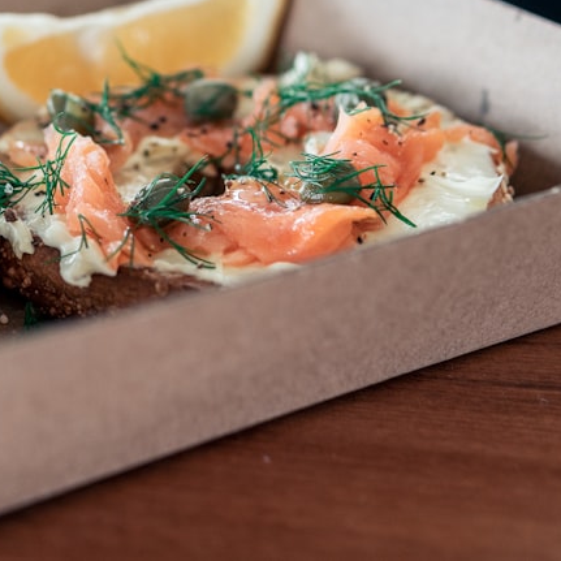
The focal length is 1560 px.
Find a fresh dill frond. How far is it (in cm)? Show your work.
Location: (340, 96)
Opposite edges: (276, 93), (422, 115)
Apparent size = sqrt((422 - 276)^2 + (115 - 93)^2) = 148 px
True size: about 3.1 cm
Distance = focal length * true size / apparent size = 1560 * 3.1 / 148 = 32.7 cm
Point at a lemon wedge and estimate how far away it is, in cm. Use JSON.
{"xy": [109, 37], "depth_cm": 36.4}
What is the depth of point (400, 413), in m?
0.258
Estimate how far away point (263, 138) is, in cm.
32.2
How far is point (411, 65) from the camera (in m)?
0.356
